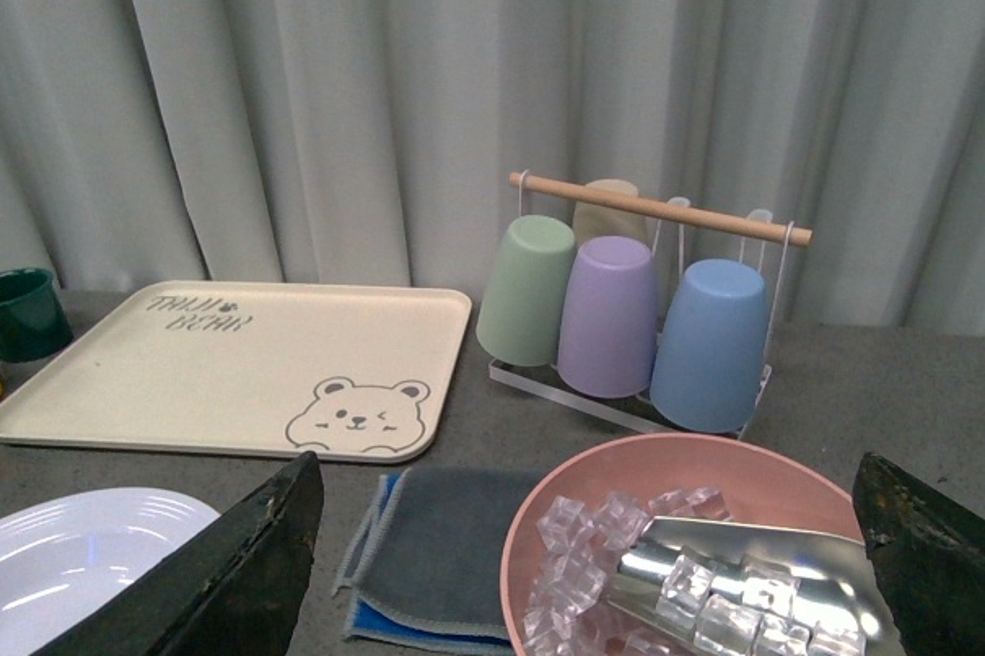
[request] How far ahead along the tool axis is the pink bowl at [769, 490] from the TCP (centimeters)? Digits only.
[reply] 20.0
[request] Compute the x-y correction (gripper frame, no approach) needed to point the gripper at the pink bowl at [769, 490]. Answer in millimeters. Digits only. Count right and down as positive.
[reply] [134, 201]
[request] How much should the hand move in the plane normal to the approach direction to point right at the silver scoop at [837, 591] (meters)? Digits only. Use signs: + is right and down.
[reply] [0.136, 0.184]
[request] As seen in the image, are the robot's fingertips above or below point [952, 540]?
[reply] Above.
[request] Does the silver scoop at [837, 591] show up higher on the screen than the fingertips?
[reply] No.
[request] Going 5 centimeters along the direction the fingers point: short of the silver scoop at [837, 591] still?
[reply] Yes.
